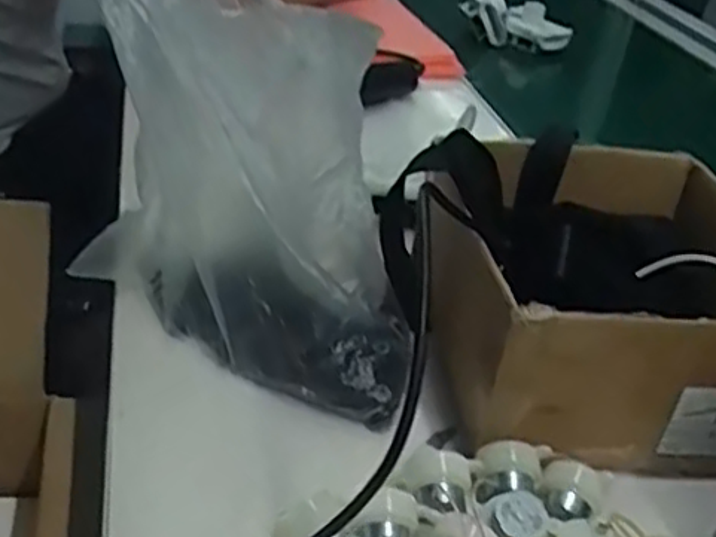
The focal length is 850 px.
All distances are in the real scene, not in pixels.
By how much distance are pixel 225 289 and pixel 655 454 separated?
0.844 ft

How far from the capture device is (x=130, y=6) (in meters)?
0.512

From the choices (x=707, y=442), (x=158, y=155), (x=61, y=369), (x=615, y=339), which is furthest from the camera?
(x=61, y=369)

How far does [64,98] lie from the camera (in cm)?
106.4

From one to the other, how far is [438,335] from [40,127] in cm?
70.6

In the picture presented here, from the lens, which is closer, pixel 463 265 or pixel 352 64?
pixel 352 64

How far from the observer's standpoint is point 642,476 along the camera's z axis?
47.2cm

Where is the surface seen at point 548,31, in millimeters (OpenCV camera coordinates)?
(253, -315, 1147)

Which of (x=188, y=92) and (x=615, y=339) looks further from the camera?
(x=188, y=92)

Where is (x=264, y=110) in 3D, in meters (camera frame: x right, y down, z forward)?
(-0.052, -0.088, 0.473)

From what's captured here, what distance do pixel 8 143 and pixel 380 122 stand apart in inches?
19.02

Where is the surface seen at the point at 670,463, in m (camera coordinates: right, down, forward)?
(0.169, 0.106, 0.472)

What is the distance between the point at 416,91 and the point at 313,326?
518 millimetres

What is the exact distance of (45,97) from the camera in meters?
1.030

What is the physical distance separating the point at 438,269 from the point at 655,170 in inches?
6.57

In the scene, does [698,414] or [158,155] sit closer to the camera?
[698,414]

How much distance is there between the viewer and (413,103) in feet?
3.021

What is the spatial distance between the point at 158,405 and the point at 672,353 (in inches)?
10.70

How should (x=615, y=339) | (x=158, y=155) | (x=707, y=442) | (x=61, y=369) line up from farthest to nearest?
(x=61, y=369) > (x=158, y=155) > (x=707, y=442) > (x=615, y=339)

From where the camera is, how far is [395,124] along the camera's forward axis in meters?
0.878

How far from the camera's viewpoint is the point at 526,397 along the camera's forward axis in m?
0.432

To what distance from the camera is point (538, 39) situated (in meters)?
1.120

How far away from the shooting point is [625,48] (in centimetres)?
153.9
